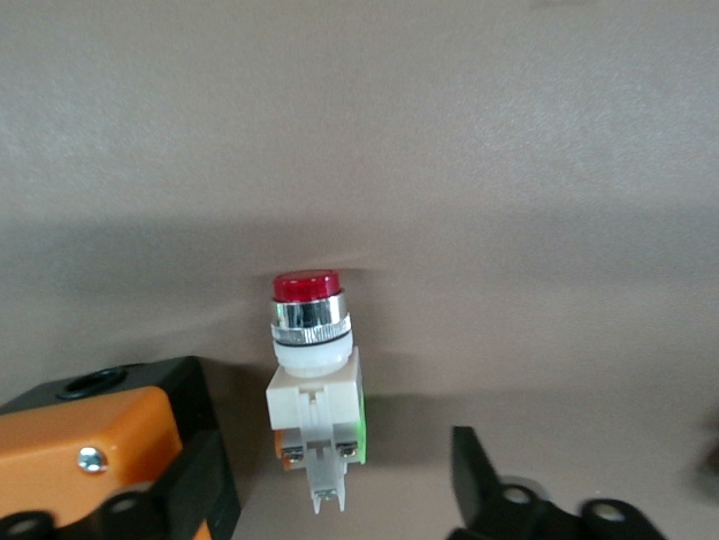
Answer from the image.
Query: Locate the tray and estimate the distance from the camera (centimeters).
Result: This photo doesn't show any tray.
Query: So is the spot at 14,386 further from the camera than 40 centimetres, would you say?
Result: No.
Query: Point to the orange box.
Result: 81,448
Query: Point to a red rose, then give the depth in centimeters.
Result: I can't find the red rose in this picture.
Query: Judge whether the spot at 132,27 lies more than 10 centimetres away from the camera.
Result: Yes.
